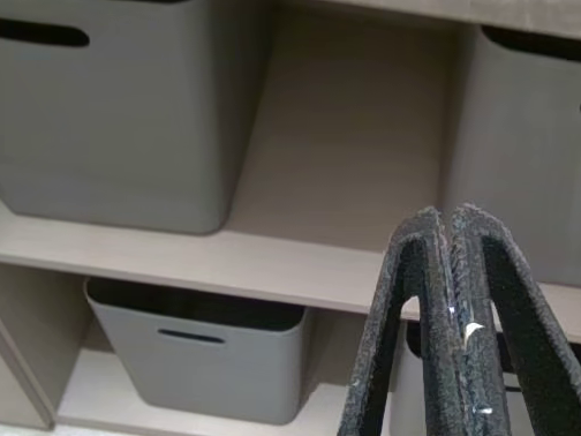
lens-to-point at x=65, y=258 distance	0.791 m
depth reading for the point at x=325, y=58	0.983 m
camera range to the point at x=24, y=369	0.998 m
